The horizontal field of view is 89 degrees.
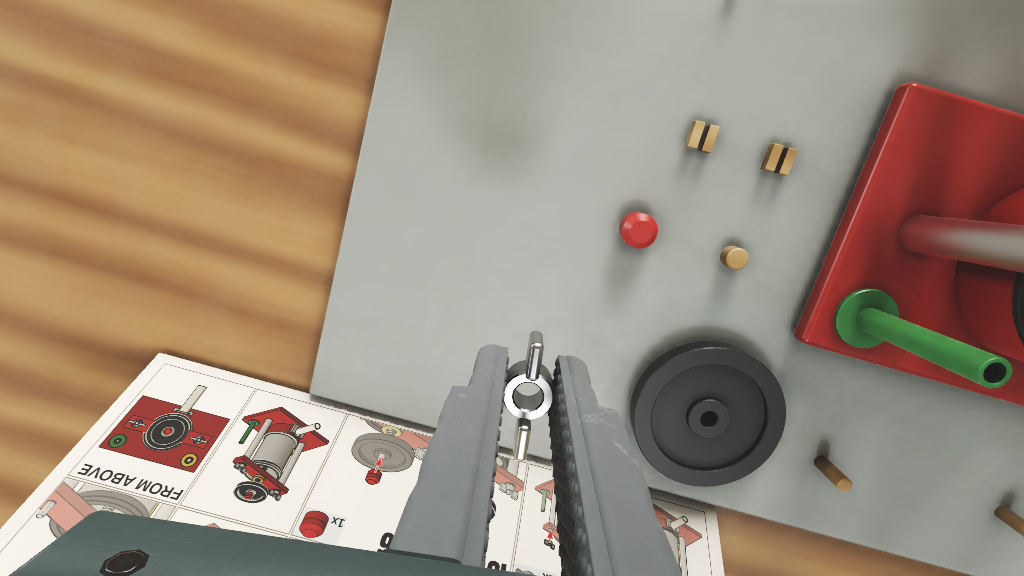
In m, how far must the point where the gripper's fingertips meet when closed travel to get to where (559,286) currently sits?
0.15

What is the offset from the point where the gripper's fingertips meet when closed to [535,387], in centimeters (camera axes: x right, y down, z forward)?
(1.0, 3.4, 15.9)

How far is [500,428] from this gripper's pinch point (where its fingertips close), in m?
0.18

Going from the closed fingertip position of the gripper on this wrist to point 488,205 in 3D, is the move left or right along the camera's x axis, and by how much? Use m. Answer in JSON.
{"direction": "left", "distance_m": 0.022}

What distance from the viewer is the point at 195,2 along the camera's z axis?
0.33 m

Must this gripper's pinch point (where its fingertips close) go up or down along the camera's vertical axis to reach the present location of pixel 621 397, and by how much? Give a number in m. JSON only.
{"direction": "down", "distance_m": 0.041}

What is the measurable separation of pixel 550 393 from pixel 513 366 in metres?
0.02

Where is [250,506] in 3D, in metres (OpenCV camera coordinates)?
(-0.158, 0.132, 0.316)

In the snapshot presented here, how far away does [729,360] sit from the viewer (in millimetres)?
337

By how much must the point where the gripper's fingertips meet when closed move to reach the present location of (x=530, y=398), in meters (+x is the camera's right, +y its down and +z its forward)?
(0.001, 0.007, -0.002)

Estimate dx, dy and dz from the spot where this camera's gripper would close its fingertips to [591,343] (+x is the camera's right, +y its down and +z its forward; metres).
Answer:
(0.048, 0.002, 0.151)

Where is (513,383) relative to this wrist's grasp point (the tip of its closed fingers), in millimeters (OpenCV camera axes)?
(-6, -1, -14)

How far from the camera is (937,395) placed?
14.01 inches

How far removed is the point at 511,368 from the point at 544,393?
1.7 cm

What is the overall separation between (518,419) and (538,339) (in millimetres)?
33

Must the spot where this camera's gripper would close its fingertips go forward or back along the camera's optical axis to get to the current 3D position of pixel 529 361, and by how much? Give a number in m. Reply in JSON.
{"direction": "back", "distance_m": 0.023}

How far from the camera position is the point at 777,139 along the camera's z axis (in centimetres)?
32.5

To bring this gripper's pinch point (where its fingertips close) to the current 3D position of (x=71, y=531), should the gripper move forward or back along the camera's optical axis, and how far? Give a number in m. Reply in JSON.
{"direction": "back", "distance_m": 0.137}

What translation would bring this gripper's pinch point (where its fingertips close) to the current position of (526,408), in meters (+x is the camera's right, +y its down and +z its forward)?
(-0.001, 0.009, -0.011)

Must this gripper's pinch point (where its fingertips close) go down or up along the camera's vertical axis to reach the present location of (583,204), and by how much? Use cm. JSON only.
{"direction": "up", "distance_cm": 9.0}
